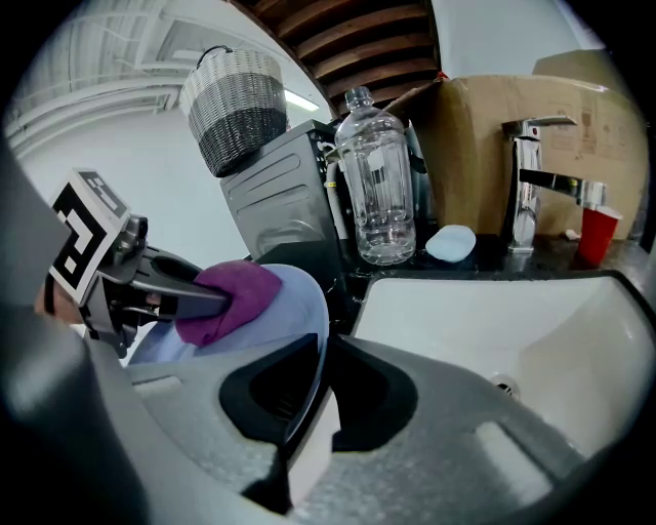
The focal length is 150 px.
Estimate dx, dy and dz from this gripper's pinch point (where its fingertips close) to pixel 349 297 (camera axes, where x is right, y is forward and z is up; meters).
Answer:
(0.034, 0.072, 0.008)

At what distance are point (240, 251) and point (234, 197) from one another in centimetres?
152.4

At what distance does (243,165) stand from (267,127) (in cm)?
16.2

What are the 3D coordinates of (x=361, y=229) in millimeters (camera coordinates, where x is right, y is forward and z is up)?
(49, 209, 42)

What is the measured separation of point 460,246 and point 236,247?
217.0 cm

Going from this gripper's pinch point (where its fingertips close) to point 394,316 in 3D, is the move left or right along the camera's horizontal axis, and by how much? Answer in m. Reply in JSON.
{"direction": "right", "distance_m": 0.079}

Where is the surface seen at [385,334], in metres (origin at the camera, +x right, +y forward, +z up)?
(0.058, 0.137, -0.073)

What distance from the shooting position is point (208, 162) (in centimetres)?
44.0

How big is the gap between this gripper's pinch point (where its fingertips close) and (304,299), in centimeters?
4.7

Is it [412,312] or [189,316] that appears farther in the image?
[412,312]

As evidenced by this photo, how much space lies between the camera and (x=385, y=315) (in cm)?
15.5

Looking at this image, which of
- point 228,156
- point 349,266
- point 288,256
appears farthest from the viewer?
point 228,156

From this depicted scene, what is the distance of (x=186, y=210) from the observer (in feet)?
4.248

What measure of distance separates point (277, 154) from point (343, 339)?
1.696 ft

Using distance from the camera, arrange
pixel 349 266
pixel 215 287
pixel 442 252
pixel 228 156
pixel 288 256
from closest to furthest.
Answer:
1. pixel 215 287
2. pixel 442 252
3. pixel 349 266
4. pixel 288 256
5. pixel 228 156

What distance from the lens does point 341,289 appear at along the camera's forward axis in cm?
19.4

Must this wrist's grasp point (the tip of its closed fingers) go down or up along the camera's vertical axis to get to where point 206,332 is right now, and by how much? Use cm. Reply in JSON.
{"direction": "down", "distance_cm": 2.4}

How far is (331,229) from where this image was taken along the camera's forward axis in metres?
0.476

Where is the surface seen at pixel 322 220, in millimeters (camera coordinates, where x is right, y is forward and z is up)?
(-11, 473, 121)

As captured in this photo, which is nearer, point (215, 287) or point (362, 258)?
point (215, 287)

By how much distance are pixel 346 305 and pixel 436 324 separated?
95mm

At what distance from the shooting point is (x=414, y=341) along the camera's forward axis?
0.121 meters

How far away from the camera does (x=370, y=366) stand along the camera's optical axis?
0.214 feet

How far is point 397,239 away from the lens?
18.8 cm

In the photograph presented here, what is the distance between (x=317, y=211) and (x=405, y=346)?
1.380ft

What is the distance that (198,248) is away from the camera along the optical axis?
4.723 feet
